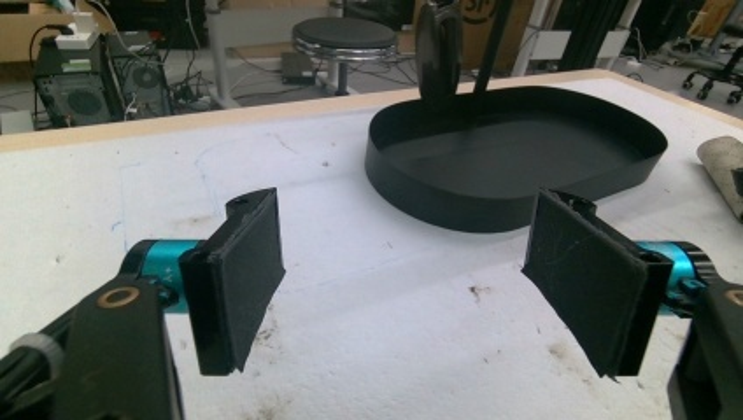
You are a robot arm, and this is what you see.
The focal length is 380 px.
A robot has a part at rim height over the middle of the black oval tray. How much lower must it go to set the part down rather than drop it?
2.9 cm.
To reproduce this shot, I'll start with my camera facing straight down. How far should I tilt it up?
52 degrees.
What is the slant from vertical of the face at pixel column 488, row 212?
1 degree.
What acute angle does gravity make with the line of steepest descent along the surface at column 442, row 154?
90 degrees.
